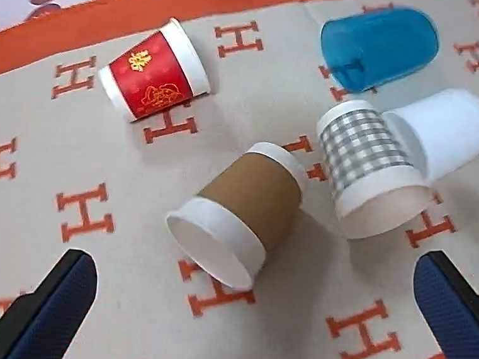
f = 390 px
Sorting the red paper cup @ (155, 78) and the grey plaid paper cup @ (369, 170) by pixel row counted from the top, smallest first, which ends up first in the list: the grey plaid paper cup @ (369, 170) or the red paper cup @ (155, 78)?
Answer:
The red paper cup
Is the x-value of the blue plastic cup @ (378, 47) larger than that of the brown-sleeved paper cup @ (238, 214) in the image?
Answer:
Yes
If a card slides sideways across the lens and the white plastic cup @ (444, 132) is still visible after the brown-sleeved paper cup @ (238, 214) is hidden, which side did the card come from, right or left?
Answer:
Left
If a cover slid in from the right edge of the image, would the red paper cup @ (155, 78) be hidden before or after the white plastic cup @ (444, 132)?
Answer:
After
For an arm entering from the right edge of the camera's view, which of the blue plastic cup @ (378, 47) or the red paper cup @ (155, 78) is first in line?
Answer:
The blue plastic cup
